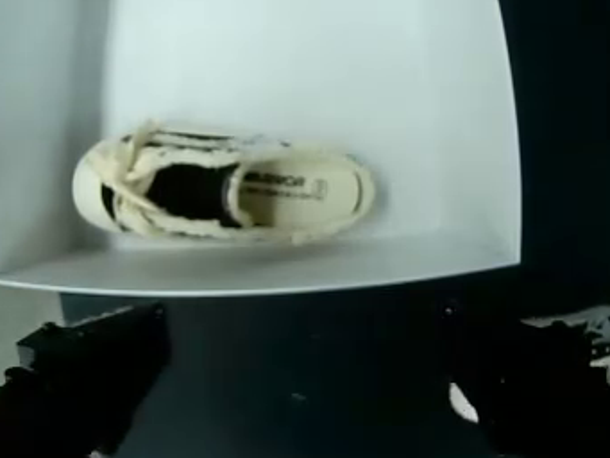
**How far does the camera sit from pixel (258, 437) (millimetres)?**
380

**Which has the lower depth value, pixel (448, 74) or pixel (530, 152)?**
pixel (448, 74)

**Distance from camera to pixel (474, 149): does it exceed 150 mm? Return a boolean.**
true

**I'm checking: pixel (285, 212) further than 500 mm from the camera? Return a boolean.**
false

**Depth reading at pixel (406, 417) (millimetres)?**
380

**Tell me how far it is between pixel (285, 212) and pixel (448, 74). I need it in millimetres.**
184

